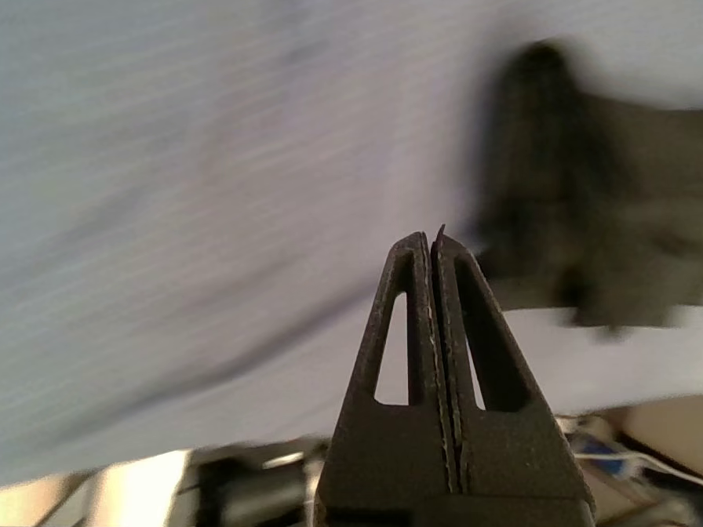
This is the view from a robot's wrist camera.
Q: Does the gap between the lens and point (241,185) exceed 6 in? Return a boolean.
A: True
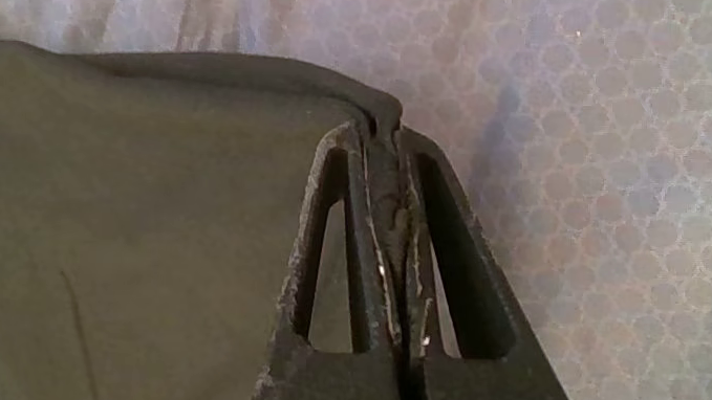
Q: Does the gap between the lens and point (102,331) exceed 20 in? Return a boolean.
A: False
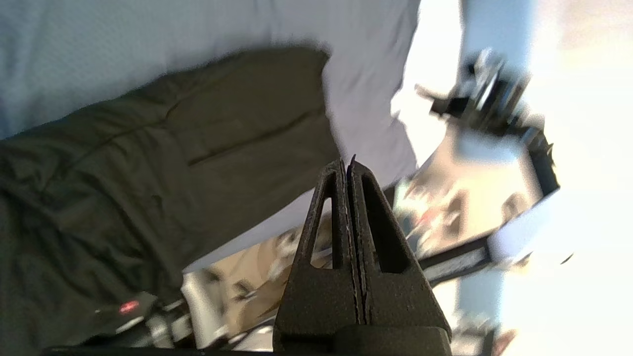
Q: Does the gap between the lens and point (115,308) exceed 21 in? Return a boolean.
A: False
